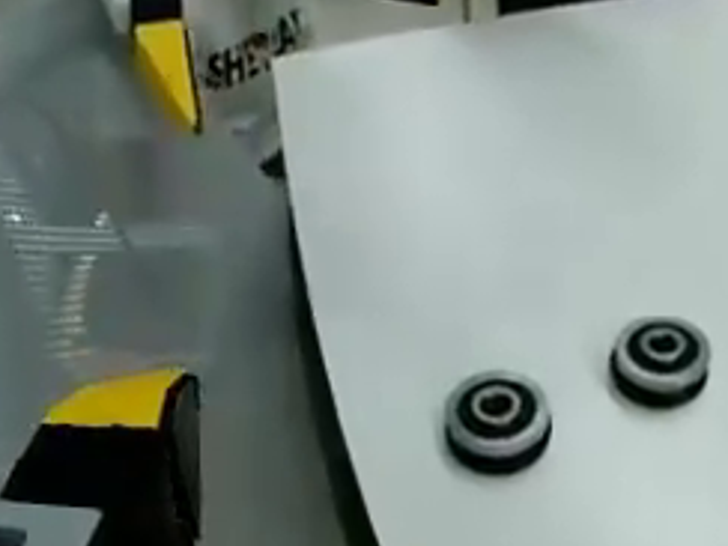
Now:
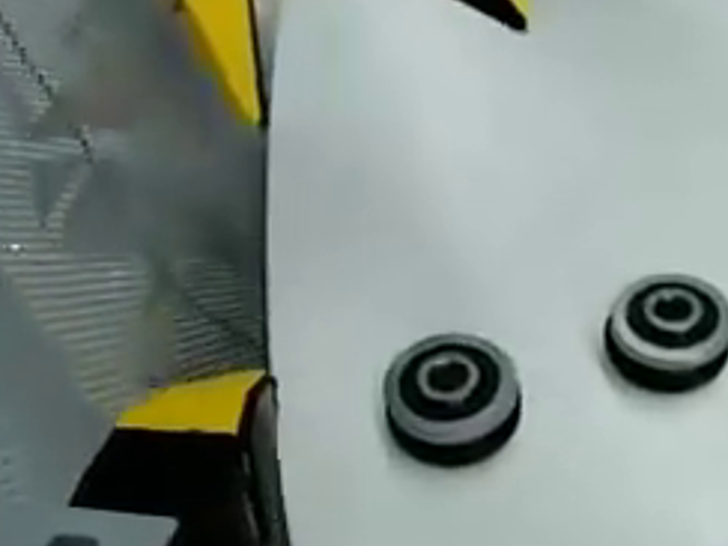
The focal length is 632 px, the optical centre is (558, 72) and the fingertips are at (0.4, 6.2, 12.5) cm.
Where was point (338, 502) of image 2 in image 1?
[411, 505]
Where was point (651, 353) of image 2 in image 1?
[648, 378]
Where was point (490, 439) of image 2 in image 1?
[530, 452]
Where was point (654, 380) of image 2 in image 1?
[651, 398]
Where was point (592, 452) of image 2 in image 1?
[606, 458]
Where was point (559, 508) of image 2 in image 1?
[586, 509]
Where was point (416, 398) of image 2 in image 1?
[471, 421]
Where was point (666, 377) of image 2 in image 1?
[660, 396]
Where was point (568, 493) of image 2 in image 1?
[592, 495]
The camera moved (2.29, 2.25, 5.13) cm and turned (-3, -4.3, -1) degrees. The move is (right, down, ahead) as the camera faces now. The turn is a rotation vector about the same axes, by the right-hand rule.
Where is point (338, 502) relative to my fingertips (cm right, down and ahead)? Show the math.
In image 1: (411, 505)
Lens distortion: too large to triangulate
Depth ~ 14.9 cm
Right of the camera ~ -6.6 cm
Down from the camera ~ 12.9 cm
From the fingertips = (right, down, depth) - fingertips = (-6.6, 12.9, 14.9) - (0.4, 6.2, 12.5) = (-7.0, 6.7, 2.4) cm
Is that point where the fingertips would close? no
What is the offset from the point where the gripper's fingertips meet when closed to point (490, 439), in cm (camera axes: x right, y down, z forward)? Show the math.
In image 1: (530, 452)
Lens distortion: large, but it mostly cancels out here
Corrected for the turn = (530, 452) rotated by (3, 4.3, 1) degrees = (571, 408)
Disparity in x = 571 - 490 = 81 px
Pixels from centre = 571 - 558 = 13 px
Depth = (focal length * move right - pixels from centre * move ahead) / disparity = (632 * 2.29 - 13 * 5.13) / 81 = (1447.28 - 66.69) / 81 = 1380.59 / 81 = 17.0 cm
Right of the camera ~ -2.1 cm
Down from the camera ~ 11.3 cm
From the fingertips = (right, down, depth) - fingertips = (-2.1, 11.3, 17.0) - (0.4, 6.2, 12.5) = (-2.5, 5.1, 4.5) cm
Is that point where the fingertips would close? no
